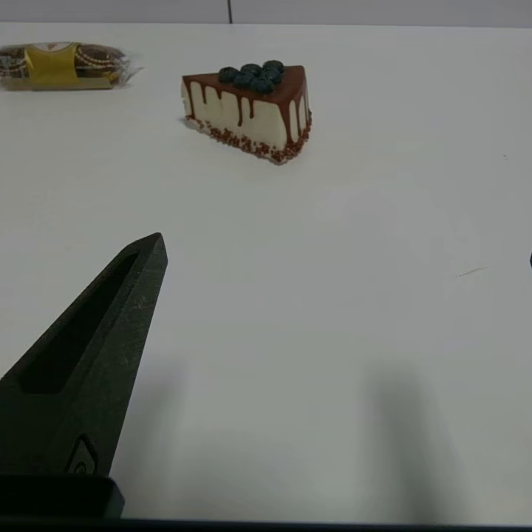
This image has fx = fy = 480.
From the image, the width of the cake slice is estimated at 2.2in.
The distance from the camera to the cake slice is 12.6in.
